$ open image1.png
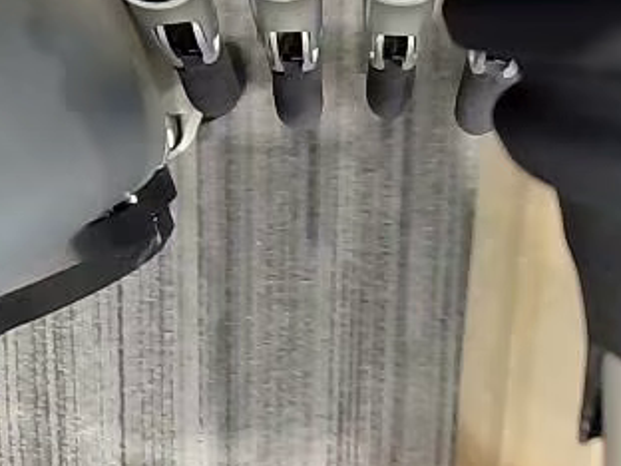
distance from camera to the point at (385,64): 16.2 cm.
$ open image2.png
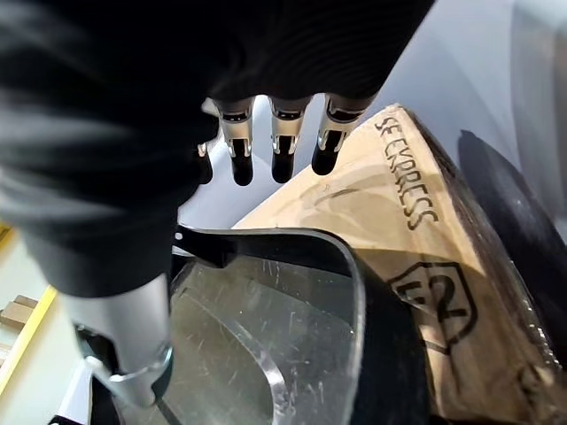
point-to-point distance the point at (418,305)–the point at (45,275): 14.3 cm.
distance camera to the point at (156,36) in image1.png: 13.5 cm.
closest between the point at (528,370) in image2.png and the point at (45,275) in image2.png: The point at (45,275) in image2.png.
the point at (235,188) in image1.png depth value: 51.2 cm.
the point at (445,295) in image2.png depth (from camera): 12.9 cm.
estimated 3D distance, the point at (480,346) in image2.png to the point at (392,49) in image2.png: 11.4 cm.
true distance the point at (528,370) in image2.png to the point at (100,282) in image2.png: 14.1 cm.
